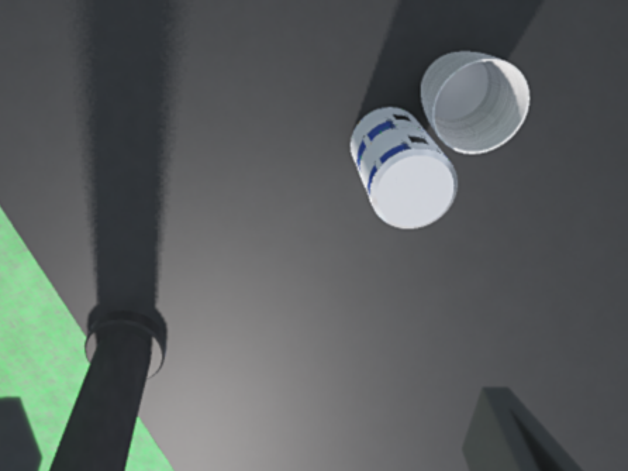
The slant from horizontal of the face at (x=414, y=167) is 0 deg.
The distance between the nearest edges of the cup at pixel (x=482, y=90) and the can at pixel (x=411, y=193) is 0.5 centimetres.
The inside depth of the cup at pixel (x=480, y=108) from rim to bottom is 6.9 centimetres.
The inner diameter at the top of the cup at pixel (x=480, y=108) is 7.2 centimetres.
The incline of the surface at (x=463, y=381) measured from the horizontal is 0 deg.
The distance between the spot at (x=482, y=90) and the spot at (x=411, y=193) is 15.1 centimetres.
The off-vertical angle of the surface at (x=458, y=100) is 90 deg.
